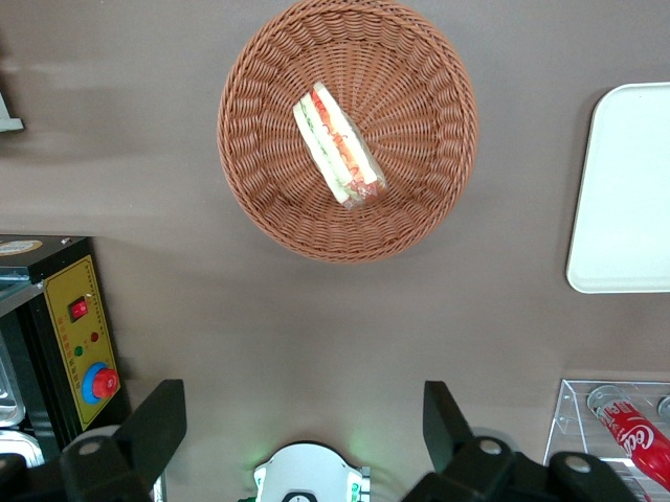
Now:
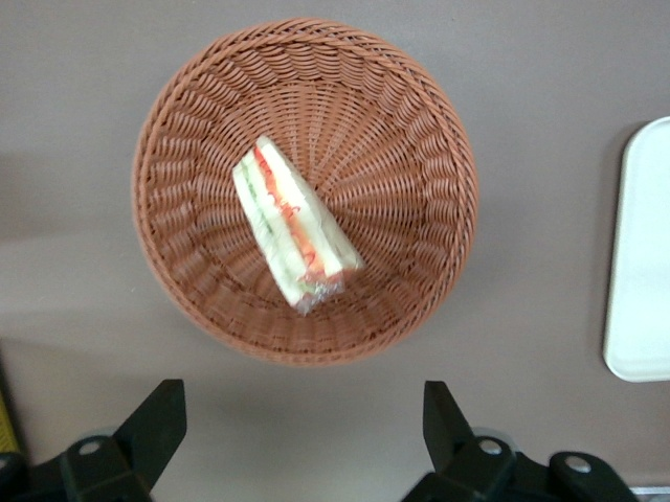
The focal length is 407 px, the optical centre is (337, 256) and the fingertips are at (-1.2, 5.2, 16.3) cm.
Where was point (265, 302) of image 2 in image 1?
[308, 215]
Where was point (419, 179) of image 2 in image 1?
[434, 123]
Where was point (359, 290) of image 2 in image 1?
[382, 209]
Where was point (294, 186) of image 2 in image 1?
[343, 120]
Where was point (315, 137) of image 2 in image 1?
[357, 85]
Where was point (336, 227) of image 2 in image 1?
[370, 155]
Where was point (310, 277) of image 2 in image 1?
[354, 184]
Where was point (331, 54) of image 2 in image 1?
[375, 21]
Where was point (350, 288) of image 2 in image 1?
[375, 207]
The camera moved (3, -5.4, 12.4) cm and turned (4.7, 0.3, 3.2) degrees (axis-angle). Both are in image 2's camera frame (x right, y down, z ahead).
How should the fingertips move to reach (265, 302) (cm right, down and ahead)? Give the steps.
In image 1: (308, 215)
Lens distortion: small
Corrected for the turn = (308, 215) rotated by (-4.7, -0.3, -3.2) degrees = (305, 250)
Parallax in y = 250 - 302 = -52 px
Pixels from centre = 250 - 256 = -6 px
Depth = (focal length * move down - pixels from centre * move ahead) / parallax = (407 * (-5.4) - (-6) * 12.4) / (-52) = (-2197.8 - (-74.4)) / (-52) = -2123.4 / (-52) = 40.8 cm
Right of the camera = (x - centre x) * depth / focal length = (265 - 337) * 40.8 / 407 = -7.2 cm
Down from the camera = (y - centre y) * depth / focal length = (302 - 256) * 40.8 / 407 = 4.6 cm
From the fingertips = (right, down, depth) - fingertips = (-7.2, 4.6, 40.8) - (-1.2, 5.2, 16.3) = (-6.0, -0.6, 24.5) cm
Would closing now pinch that exact spot? no
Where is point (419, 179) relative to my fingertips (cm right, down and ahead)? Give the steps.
In image 1: (434, 123)
Lens distortion: small
Corrected for the turn = (434, 123) rotated by (-4.7, -0.3, -3.2) degrees = (423, 154)
Parallax in y = 154 - 179 = -25 px
Pixels from centre = 154 - 256 = -102 px
Depth = (focal length * move down - pixels from centre * move ahead) / parallax = (407 * (-5.4) - (-102) * 12.4) / (-25) = (-2197.8 - (-1264.8)) / (-25) = -933 / (-25) = 37.3 cm
Right of the camera = (x - centre x) * depth / focal length = (419 - 337) * 37.3 / 407 = 7.5 cm
Down from the camera = (y - centre y) * depth / focal length = (179 - 256) * 37.3 / 407 = -7.1 cm
From the fingertips = (right, down, depth) - fingertips = (7.5, -7.1, 37.3) - (-1.2, 5.2, 16.3) = (8.7, -12.3, 21.0) cm
Would closing now pinch that exact spot? no
